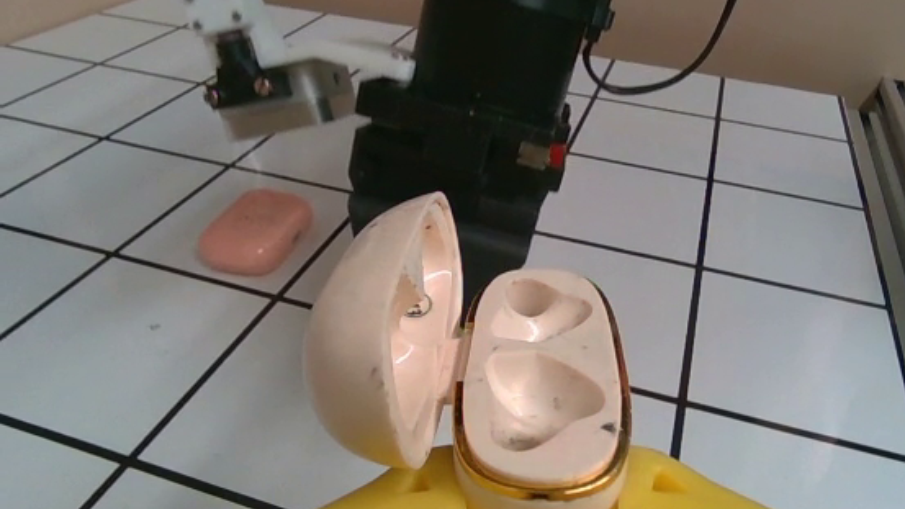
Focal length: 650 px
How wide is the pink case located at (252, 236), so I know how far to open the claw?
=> 5.7 centimeters
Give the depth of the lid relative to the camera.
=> 7.2 centimeters
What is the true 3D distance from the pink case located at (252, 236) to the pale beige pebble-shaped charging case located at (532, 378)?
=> 27.9 centimeters
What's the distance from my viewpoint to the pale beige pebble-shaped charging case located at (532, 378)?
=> 8.9 centimeters
